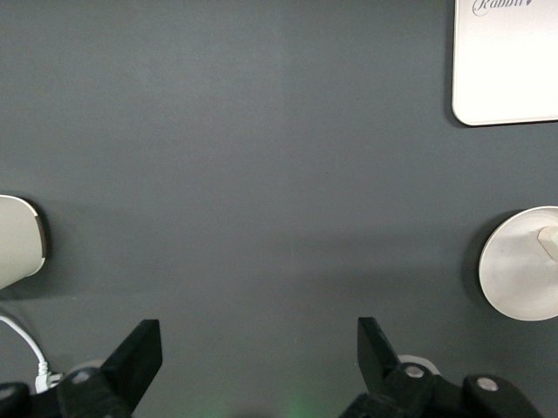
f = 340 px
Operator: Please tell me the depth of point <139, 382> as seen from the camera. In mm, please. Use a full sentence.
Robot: Looking through the camera, point <139, 382> is about 129 mm away.
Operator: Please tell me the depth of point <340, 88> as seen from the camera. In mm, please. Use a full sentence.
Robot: Looking through the camera, point <340, 88> is about 512 mm away.
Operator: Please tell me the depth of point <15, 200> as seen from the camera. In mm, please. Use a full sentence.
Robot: Looking through the camera, point <15, 200> is about 522 mm away.
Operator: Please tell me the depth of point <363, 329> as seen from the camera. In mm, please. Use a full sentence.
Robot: Looking through the camera, point <363, 329> is about 140 mm away.
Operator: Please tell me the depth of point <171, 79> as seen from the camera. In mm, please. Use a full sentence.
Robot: Looking through the camera, point <171, 79> is about 509 mm away.
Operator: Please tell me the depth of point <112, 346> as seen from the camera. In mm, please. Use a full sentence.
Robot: Looking through the camera, point <112, 346> is about 599 mm away.
